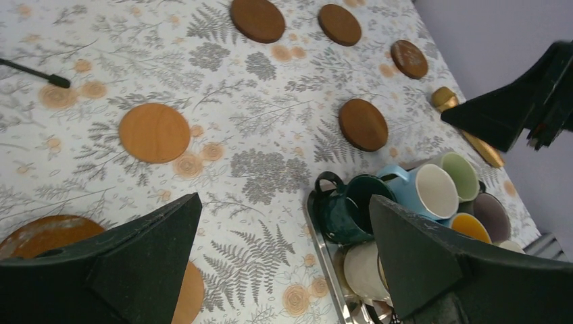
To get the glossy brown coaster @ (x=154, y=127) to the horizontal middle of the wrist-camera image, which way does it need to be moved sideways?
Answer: right
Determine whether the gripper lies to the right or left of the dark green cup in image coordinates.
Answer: left
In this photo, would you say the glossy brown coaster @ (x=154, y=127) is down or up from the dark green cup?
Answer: up
